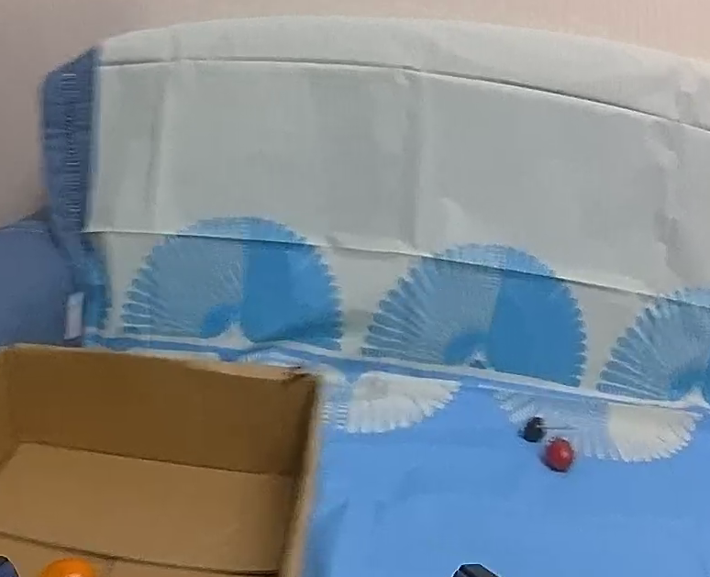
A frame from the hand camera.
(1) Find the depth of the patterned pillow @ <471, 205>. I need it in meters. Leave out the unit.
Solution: 0.797
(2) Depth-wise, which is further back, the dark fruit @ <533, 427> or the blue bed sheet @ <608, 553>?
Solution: dark fruit
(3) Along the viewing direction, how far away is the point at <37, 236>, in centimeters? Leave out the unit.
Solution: 81.1
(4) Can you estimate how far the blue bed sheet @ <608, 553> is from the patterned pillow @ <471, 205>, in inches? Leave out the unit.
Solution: 16.5
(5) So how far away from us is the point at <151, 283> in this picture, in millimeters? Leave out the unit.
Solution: 816
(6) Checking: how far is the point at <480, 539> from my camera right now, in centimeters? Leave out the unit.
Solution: 55.2
